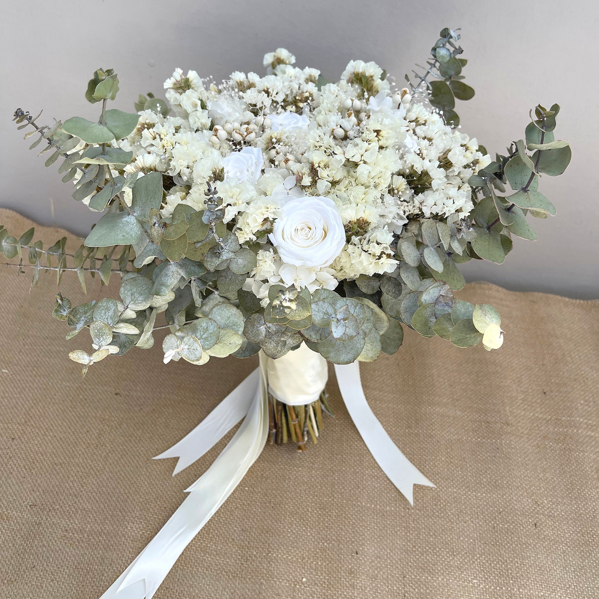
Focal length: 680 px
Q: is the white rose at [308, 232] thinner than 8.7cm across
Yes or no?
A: Yes.
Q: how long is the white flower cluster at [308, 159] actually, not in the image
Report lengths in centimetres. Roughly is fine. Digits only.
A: 27
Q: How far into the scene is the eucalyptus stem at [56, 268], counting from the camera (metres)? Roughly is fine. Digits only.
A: 0.52
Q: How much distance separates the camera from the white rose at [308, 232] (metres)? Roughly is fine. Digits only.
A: 0.47
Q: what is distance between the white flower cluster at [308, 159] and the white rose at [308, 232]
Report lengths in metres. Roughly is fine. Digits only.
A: 0.07
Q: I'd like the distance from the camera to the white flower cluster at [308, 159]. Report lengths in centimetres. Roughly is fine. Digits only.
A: 50
